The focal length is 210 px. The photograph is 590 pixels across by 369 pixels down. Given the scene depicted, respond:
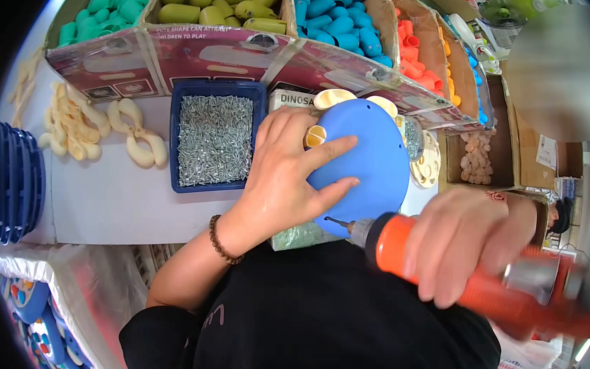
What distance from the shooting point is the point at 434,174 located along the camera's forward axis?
1.392ft

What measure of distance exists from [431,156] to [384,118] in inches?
11.45

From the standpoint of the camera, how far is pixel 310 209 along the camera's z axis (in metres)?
0.19

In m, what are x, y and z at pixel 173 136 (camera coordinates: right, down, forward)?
(-0.136, -0.054, 0.204)

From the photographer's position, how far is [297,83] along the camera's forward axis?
23.3 cm

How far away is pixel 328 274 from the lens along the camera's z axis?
0.20 metres

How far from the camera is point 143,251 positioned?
1.562 ft

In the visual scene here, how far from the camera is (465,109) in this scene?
30.7 cm

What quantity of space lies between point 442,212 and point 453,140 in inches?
22.62

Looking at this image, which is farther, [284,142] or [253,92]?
[253,92]

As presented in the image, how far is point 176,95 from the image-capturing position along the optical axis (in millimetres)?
192

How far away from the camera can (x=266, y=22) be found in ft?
0.46

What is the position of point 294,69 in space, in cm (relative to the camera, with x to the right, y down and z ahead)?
(-0.3, -12.2, 20.3)

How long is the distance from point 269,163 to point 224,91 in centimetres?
11.9

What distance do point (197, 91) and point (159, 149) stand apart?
85 millimetres

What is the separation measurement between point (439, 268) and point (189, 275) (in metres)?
0.22

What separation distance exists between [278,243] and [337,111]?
0.520 ft

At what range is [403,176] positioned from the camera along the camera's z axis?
0.24m

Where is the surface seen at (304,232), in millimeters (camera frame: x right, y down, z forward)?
(11, 57, 248)
